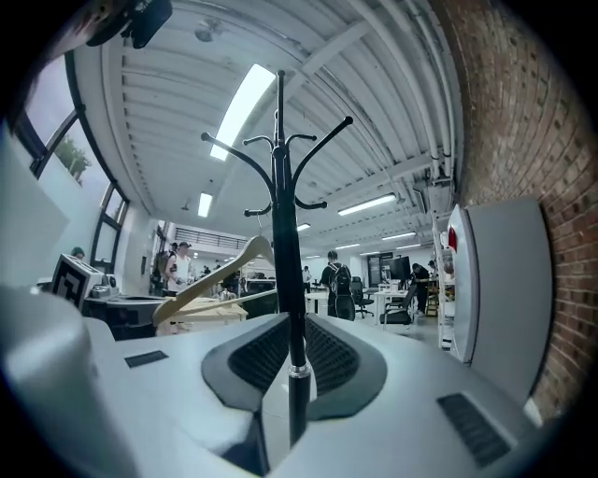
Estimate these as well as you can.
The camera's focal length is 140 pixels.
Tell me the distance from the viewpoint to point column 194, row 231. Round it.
~3.8 m.
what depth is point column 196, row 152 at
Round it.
~1.7 m.
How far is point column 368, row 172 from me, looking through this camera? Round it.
~2.2 m.
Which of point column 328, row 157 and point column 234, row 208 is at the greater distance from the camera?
Point column 234, row 208.
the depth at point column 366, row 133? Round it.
~1.5 m.
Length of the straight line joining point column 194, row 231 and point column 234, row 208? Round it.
~1.7 m.
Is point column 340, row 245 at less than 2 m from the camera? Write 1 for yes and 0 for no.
0
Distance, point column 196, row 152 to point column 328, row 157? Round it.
~2.0 m.
